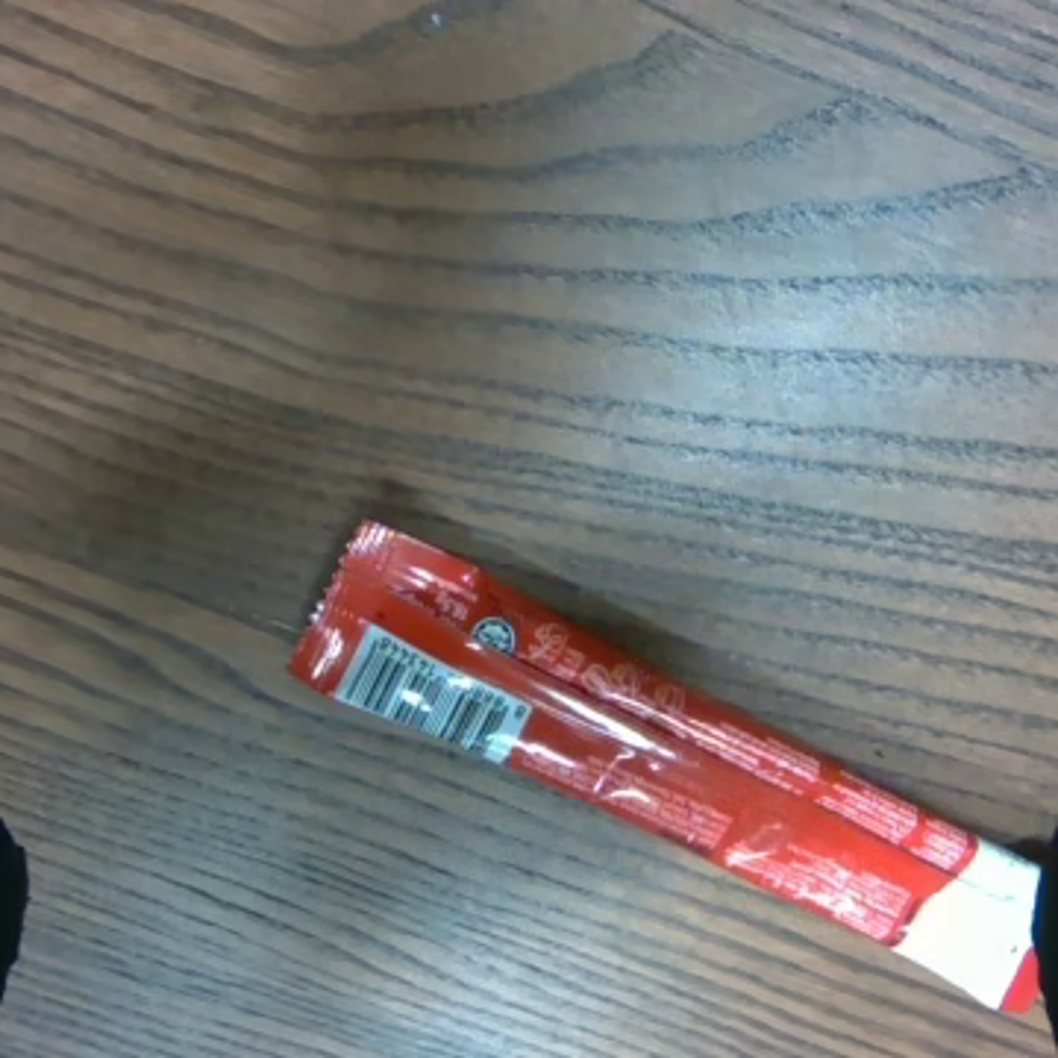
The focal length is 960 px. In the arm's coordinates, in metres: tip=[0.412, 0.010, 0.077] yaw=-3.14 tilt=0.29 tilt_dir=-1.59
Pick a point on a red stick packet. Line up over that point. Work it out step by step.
Red stick packet: pixel (383, 656)
Going straight down, the gripper lands at: (506, 655)
Gap right in the image ≈ -0.022 m
Gap up in the image ≈ -0.001 m
Image right, in the arm's axes = (cos(yaw), sin(yaw)) = (cos(-3.14), sin(-3.14)) = (-1.000, -0.002)
Image up, in the arm's axes = (-sin(yaw), cos(yaw)) = (0.002, -1.000)
Move = gap right * image right + gap up * image up = -0.022 * (-1.000, -0.002) + (-0.001) * (0.002, -1.000) = (0.022, 0.001) m
Target = tip + move = (0.412, 0.010) + (0.022, 0.001) = (0.434, 0.011) m
Distance to move = sqrt(0.022^2 + 0.001^2) = 0.022 m
Lined up before the move (within 0.02 m)? 0.022 >= 0.02, so no
